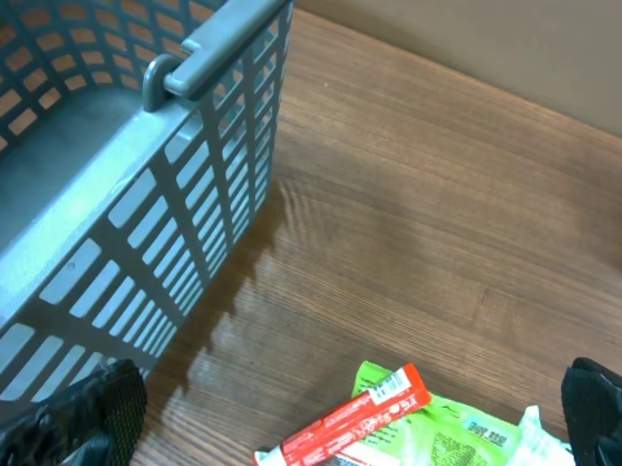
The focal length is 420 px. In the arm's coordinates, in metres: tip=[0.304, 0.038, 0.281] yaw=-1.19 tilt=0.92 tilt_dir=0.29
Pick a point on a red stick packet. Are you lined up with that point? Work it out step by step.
Red stick packet: pixel (355, 421)
Going straight down, the gripper lands at: (310, 424)
Offset right in the image: about 0.035 m
Offset up in the image: about 0.003 m
Image right, in the arm's axes = (cos(yaw), sin(yaw)) = (cos(-1.19), sin(-1.19)) = (0.372, -0.928)
Image up, in the arm's axes = (-sin(yaw), cos(yaw)) = (0.928, 0.372)
Move = offset right * image right + offset up * image up = 0.035 * (0.372, -0.928) + 0.003 * (0.928, 0.372) = (0.016, -0.031) m
Goal = tip + move = (0.304, 0.038) + (0.016, -0.031) = (0.320, 0.007) m
Distance to move = sqrt(0.016^2 + (-0.031)^2) = 0.035 m
Lined up (within 0.02 m)? 0.035 >= 0.02, so no
